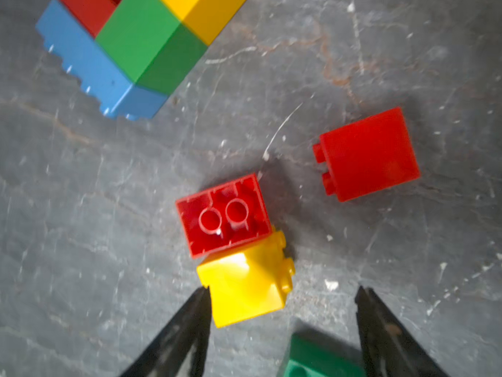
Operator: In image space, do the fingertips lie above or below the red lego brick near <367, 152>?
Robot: below
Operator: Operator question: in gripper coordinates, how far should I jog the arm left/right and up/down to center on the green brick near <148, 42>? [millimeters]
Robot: 71 millimeters to the left, then 82 millimeters up
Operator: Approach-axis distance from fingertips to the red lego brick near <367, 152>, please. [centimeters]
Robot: about 4.0 centimeters
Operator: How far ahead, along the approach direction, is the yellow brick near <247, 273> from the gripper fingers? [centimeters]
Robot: about 2.4 centimeters
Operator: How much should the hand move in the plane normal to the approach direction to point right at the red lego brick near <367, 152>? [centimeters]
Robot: 3.6 centimeters to the right, then 4.0 centimeters up
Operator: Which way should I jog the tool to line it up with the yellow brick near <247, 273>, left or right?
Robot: left
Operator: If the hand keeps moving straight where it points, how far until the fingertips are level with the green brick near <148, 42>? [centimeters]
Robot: about 7.1 centimeters
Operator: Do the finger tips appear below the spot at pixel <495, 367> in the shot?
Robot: no
